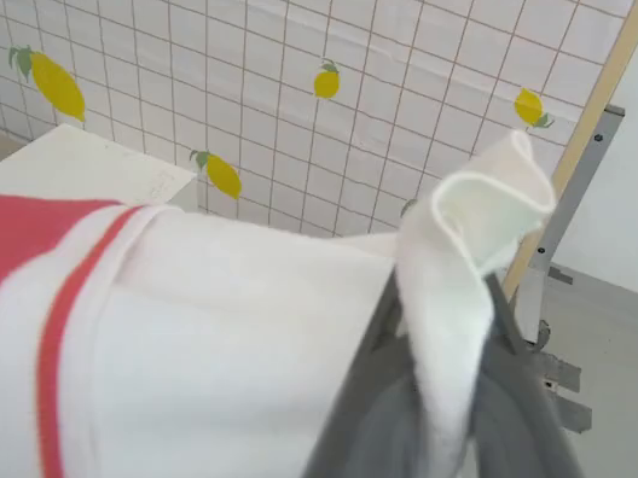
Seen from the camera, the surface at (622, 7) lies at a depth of five hundred twenty-eight millimetres.
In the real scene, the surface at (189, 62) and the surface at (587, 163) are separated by five hundred sixty-two millimetres, point to point.
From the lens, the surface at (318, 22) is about six hundred seventy-three millimetres away.
